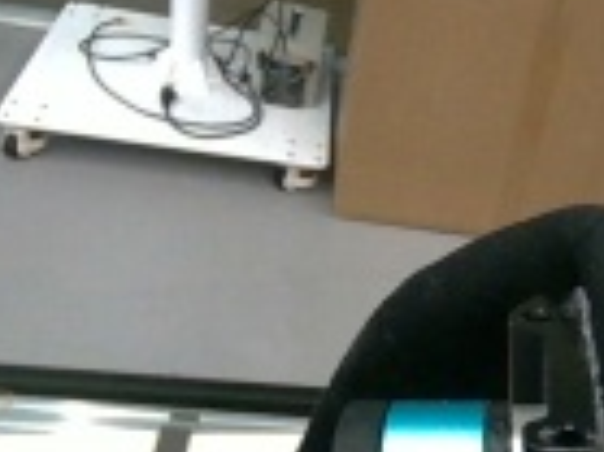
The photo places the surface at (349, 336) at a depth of 176 centimetres.
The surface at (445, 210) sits 209 centimetres from the camera.
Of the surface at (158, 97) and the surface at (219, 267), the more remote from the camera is the surface at (158, 97).
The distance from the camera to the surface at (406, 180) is 207 centimetres.
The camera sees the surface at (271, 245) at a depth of 198 centimetres.
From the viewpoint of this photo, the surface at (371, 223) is 209 centimetres away.
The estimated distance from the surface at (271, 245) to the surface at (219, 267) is 13 centimetres.
